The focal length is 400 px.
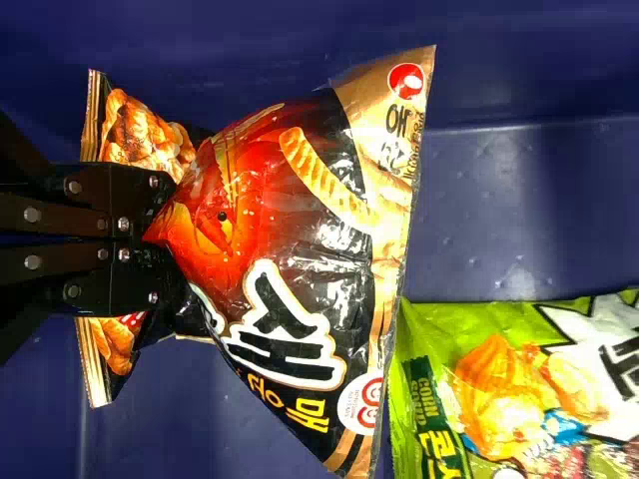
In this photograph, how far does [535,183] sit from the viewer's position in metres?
0.283

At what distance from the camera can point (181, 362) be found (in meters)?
0.292

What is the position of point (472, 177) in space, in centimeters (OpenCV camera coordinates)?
(10.9, -4.4, 28.6)

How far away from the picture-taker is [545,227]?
0.277 m

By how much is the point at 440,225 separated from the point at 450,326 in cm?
7.4

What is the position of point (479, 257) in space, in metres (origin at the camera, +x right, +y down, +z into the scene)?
(0.110, 0.015, 0.277)

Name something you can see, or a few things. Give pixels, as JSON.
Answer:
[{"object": "green snack bag", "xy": [509, 398]}]

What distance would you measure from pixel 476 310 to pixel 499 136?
131mm

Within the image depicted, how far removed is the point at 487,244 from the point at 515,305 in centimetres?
4.6

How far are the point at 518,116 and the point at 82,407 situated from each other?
390mm

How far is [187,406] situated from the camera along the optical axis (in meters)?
0.288

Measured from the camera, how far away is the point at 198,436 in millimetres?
285

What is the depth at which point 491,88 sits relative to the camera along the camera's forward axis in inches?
9.83

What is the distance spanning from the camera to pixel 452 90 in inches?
9.80

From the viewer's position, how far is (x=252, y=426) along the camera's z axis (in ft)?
0.925
